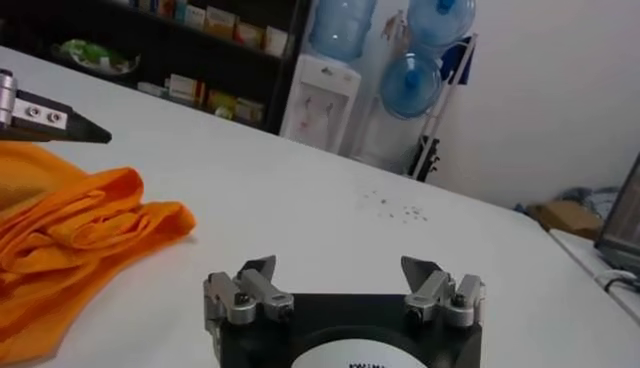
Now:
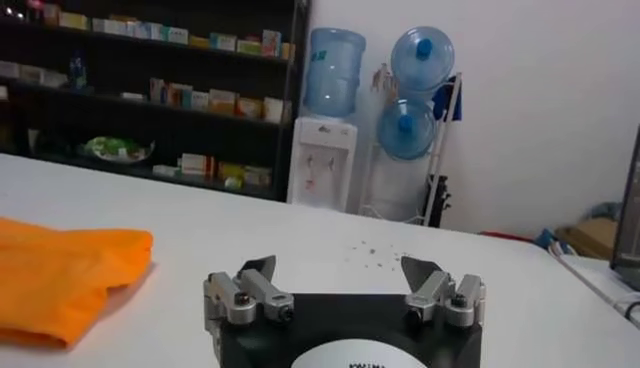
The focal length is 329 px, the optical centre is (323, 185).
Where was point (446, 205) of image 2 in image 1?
[433, 168]
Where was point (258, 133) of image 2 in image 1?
[256, 64]
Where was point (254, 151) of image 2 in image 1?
[248, 83]
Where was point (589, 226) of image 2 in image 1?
[559, 207]
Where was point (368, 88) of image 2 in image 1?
[378, 34]
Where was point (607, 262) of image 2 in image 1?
[591, 241]
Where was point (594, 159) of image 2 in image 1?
[580, 144]
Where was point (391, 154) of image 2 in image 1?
[390, 109]
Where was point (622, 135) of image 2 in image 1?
[612, 125]
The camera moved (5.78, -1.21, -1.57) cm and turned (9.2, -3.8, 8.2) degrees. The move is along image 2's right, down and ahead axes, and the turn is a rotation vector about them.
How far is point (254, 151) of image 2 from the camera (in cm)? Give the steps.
Match in image 1: (248, 83)
Lens distortion: small
Corrected for the turn = (248, 83) rotated by (-9.2, 3.8, -8.2) degrees = (263, 149)
Shift in x = 263 - 254 = 9 px, too small to triangulate
Estimated depth ~ 191.8 cm
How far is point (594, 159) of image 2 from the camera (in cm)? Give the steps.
Match in image 1: (580, 144)
Lens distortion: small
Corrected for the turn = (580, 144) rotated by (-9.2, 3.8, -8.2) degrees = (607, 157)
Shift in x = 607 - 594 = 13 px
Pixels from centre = 607 - 323 = 284 px
Depth = (focal length * move right - pixels from centre * move ahead) / shift = (329 * 5.78 - 284 * (-1.57)) / 13 = (1901.62 - (-445.88)) / 13 = 2347.5 / 13 = 180.6 cm
